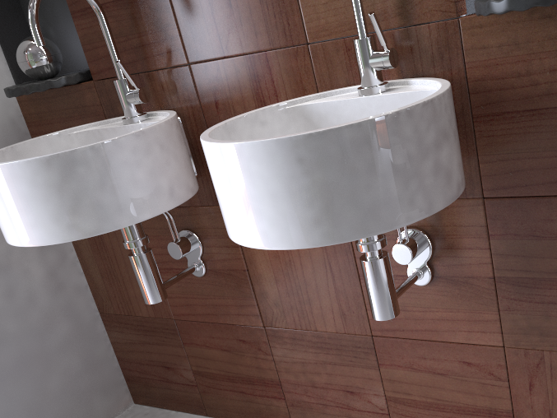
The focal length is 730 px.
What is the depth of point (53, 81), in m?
1.793
